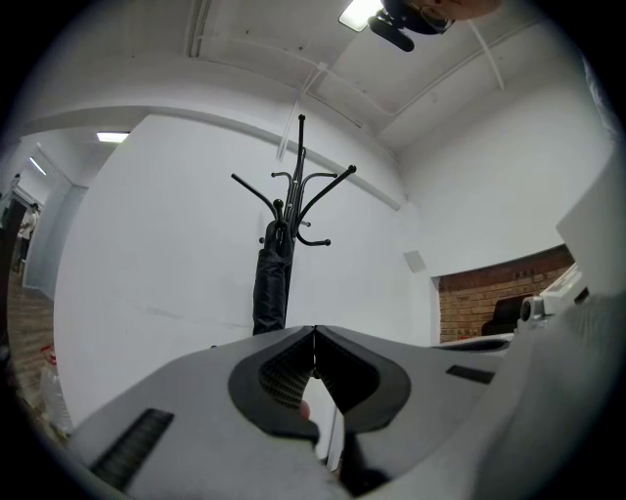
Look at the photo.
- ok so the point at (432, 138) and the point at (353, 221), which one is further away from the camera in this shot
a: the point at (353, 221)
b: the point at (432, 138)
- b
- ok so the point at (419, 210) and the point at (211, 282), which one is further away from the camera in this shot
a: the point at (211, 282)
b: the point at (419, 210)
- b
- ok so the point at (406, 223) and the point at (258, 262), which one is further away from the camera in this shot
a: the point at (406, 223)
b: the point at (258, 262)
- a
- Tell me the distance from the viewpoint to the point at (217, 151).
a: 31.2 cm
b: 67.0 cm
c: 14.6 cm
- b
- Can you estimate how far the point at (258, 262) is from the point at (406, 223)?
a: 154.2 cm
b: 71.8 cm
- a
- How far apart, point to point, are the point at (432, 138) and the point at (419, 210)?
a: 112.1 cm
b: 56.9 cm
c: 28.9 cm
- a
